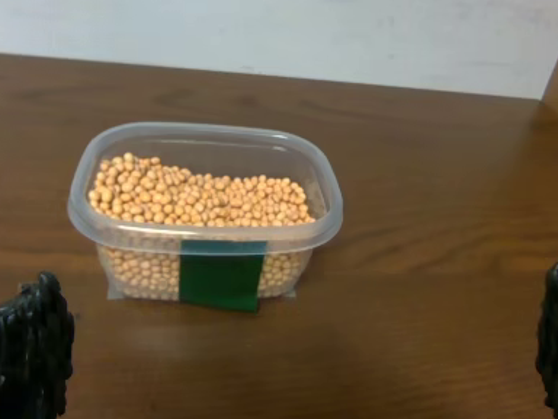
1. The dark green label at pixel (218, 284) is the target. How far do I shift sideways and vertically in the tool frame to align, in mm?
Move the gripper 47 mm left and 114 mm down.
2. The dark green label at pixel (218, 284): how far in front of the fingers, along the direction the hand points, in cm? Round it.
15 cm ahead.
